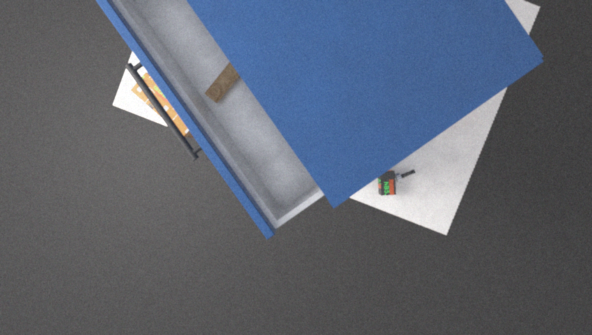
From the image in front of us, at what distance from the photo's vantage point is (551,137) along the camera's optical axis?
1904 millimetres

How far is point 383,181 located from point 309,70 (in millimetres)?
690

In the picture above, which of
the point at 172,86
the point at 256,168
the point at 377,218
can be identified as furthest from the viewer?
the point at 377,218

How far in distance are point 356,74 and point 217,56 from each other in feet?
0.870

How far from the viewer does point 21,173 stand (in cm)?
195.4

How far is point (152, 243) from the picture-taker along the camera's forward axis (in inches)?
77.01

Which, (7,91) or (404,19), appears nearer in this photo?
(404,19)

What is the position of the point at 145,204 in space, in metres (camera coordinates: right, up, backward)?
(-0.626, -0.155, -1.949)

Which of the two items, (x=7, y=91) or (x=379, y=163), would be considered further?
(x=7, y=91)

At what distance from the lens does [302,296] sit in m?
1.954

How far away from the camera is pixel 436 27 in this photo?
0.566 metres

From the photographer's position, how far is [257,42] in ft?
1.872

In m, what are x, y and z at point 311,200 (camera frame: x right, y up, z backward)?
(0.020, -0.044, -0.619)

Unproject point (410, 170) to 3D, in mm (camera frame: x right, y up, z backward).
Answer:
(302, -8, -1241)

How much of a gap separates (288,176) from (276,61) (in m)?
0.224

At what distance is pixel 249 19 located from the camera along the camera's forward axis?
570 mm

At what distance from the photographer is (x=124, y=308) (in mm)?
1971

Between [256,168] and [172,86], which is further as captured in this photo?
[256,168]

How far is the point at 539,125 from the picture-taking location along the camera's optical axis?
1.902 meters

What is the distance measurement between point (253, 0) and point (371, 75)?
170mm

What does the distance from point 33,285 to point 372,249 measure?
4.696 ft

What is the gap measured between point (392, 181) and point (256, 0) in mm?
746

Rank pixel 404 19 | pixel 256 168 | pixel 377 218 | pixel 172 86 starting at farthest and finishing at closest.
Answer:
pixel 377 218 > pixel 256 168 > pixel 172 86 > pixel 404 19
